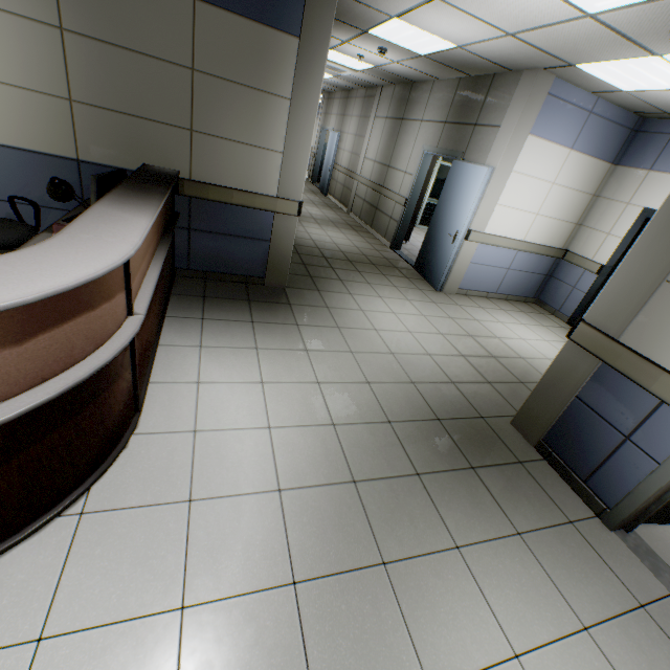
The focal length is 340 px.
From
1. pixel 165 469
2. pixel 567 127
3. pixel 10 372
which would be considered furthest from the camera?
pixel 567 127

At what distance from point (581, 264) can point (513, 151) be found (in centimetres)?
253

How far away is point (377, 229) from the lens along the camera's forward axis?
8578 millimetres

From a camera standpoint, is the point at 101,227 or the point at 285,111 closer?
the point at 101,227

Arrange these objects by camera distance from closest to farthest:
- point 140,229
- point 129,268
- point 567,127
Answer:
point 129,268, point 140,229, point 567,127

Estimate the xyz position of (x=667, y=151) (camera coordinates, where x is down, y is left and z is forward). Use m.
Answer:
(-2.74, -4.95, 4.99)

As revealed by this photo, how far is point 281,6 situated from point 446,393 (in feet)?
12.9

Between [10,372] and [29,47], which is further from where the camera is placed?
[29,47]

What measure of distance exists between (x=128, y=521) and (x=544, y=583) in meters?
2.33

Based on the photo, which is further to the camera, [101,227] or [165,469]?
[165,469]

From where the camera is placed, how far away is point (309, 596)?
1.61m

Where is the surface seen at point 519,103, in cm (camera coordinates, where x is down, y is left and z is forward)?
(-325, -259, 470)

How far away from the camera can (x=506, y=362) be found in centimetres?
426

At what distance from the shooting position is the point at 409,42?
4.83m

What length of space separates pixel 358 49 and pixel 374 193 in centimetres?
325

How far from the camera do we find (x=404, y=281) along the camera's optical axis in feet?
20.0

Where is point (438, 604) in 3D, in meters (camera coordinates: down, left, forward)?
(1.38, -0.53, 1.72)

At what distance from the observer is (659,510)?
2.41 meters

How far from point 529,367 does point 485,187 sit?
2.77 m

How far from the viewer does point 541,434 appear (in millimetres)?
2887

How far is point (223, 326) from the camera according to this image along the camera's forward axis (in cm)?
342

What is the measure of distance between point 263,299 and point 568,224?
223 inches

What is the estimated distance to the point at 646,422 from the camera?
2.24 metres
